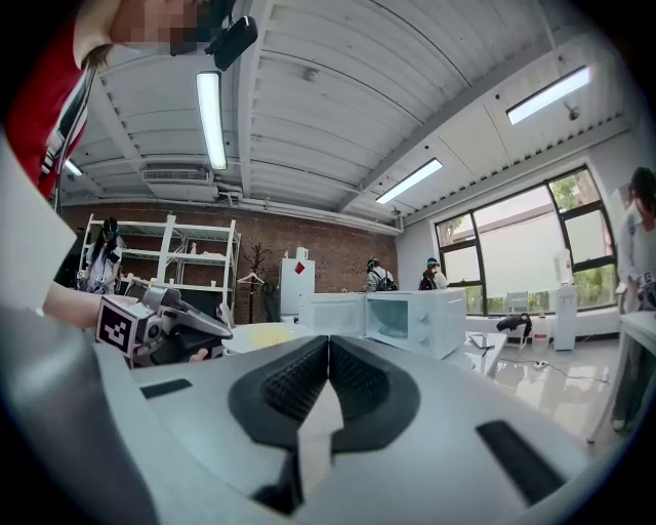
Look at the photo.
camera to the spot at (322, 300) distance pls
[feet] 2.3ft
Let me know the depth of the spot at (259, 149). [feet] 5.5ft
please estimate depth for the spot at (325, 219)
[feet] 10.0ft
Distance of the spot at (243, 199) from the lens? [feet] 7.6ft
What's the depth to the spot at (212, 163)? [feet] 4.5ft
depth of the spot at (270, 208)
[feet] 8.4ft
